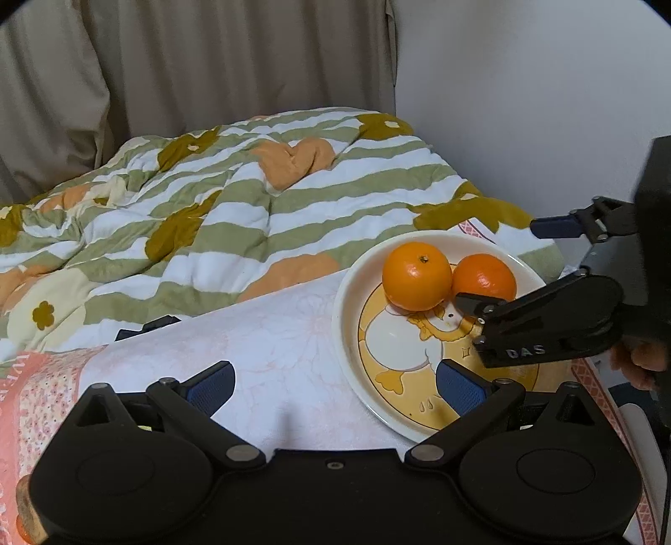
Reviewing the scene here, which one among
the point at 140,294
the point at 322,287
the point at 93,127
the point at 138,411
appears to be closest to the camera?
the point at 138,411

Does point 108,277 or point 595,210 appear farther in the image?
point 108,277

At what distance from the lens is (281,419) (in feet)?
0.70

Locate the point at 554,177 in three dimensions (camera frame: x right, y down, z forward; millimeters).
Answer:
(524, -276, 586)

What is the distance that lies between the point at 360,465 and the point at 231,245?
0.53m

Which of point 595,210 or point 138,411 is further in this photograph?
point 595,210

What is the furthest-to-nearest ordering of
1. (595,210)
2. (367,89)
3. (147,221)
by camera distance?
(367,89), (147,221), (595,210)

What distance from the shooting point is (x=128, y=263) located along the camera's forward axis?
558 mm

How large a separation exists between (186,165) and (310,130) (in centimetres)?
39.4

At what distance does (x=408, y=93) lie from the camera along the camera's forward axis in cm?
100.3

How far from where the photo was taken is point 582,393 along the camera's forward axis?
0.08 meters

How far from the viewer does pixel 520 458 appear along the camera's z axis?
53 mm

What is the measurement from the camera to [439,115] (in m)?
0.91

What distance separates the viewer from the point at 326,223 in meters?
0.62

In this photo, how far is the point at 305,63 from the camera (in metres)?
1.01

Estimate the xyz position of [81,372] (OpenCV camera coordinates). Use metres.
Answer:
(-0.254, 0.080, 0.230)

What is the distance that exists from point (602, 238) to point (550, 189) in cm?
62.5

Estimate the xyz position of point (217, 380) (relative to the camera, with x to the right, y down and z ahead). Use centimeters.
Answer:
(-5.2, 3.8, 12.5)

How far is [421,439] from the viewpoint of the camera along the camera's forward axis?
17.3 centimetres

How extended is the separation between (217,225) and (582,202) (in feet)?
2.59

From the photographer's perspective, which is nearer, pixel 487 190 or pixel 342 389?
pixel 342 389

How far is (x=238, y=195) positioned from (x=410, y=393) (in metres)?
0.56

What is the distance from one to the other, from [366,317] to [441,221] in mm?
325
